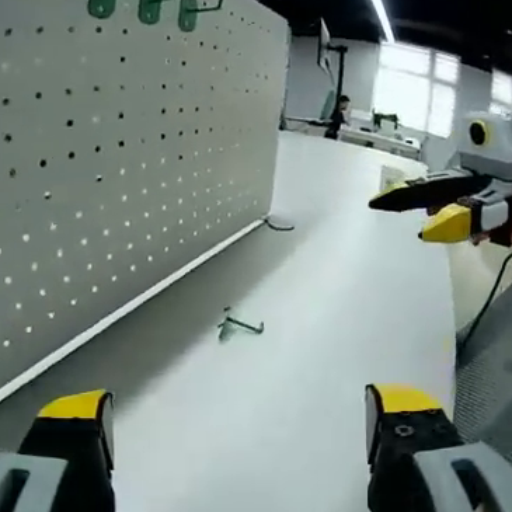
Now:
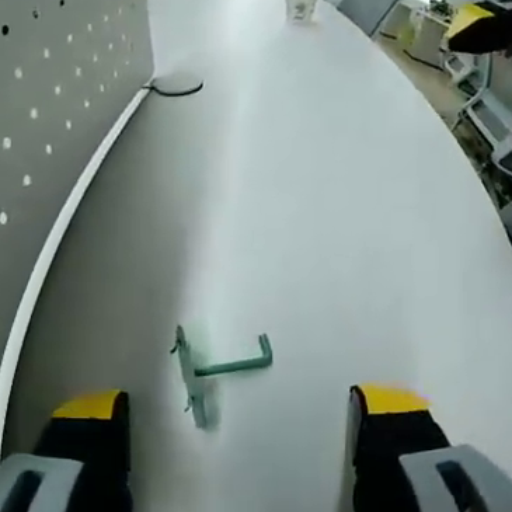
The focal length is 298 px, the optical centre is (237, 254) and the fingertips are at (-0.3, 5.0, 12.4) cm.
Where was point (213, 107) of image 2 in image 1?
[295, 239]
